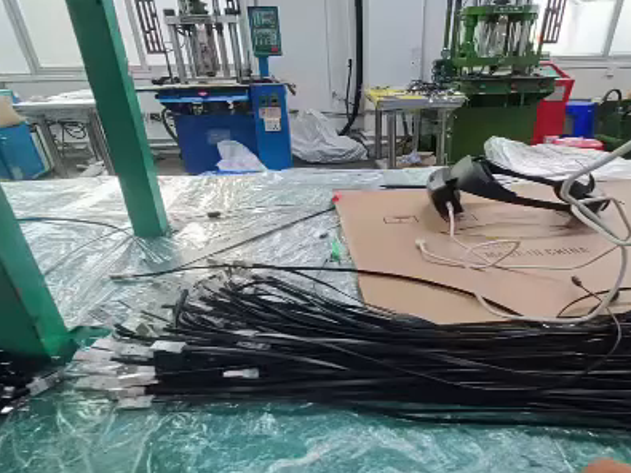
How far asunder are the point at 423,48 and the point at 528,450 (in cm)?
434.3

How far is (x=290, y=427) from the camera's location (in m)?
0.352

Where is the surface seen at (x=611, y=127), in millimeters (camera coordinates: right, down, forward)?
(2825, -1371, 4691)

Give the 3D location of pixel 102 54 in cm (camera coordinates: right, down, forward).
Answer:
(-24.0, -27.4, 61.0)

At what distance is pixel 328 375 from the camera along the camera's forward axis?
392 mm

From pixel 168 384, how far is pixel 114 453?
7.6cm

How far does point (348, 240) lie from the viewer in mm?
710

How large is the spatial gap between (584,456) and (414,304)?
23.6 centimetres

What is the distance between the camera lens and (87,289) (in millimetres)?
598

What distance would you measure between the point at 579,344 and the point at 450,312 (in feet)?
0.398

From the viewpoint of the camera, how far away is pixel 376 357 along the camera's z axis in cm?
40.3

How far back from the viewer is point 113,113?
2.143 feet

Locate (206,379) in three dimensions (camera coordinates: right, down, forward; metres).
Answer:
(-0.088, 0.156, 0.402)

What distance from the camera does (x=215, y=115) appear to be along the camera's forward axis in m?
3.681

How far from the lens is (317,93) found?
14.874ft

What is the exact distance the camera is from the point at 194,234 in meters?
0.766
